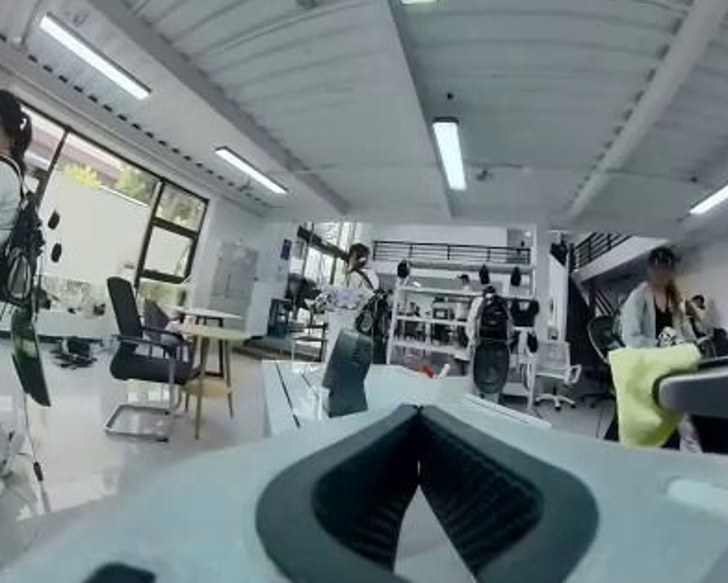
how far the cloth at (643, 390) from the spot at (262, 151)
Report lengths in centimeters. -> around 367.8 cm
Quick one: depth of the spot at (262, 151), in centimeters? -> around 307.2 cm
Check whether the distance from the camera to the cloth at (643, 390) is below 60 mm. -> no
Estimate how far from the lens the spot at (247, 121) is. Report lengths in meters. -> around 2.730 m
